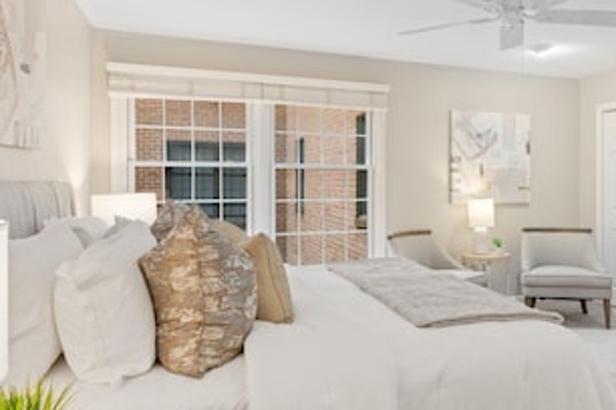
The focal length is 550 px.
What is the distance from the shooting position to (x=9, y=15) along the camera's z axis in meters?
2.38

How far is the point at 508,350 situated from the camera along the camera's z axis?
1864 mm

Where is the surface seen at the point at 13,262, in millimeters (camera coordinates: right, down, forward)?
(-774, 152, 1707)

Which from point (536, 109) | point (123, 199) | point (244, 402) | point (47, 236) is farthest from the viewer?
point (536, 109)

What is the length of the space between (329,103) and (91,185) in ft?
6.38

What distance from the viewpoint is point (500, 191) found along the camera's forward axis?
5.42 metres

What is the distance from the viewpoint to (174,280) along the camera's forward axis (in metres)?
1.83

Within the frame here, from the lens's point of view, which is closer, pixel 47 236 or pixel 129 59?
pixel 47 236

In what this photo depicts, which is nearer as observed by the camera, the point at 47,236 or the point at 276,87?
the point at 47,236

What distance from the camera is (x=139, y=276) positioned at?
1.84m

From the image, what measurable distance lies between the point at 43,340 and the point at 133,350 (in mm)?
235

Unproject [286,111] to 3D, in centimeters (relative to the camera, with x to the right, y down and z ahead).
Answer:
(-14, -82, 492)

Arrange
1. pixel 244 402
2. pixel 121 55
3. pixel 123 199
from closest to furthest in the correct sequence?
1. pixel 244 402
2. pixel 123 199
3. pixel 121 55

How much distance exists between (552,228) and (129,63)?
4.10 m

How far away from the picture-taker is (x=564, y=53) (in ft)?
14.7

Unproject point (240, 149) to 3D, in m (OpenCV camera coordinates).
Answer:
(-0.52, -0.47, 4.85)

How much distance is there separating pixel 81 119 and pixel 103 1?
2.65ft

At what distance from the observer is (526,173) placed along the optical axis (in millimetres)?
5443

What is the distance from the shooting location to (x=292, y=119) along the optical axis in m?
4.94

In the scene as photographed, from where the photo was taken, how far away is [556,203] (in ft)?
18.2

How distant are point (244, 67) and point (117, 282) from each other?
3.31 metres

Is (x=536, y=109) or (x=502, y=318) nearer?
(x=502, y=318)

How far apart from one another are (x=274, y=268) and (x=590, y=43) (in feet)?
11.4
